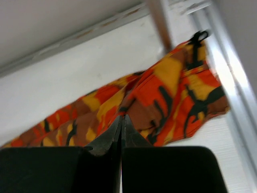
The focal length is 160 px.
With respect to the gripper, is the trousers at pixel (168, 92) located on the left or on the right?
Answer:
Right.
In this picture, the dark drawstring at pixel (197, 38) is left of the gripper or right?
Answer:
Right.
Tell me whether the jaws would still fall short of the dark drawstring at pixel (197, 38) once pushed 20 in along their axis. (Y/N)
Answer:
N.
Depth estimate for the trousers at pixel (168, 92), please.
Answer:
10.9 in.
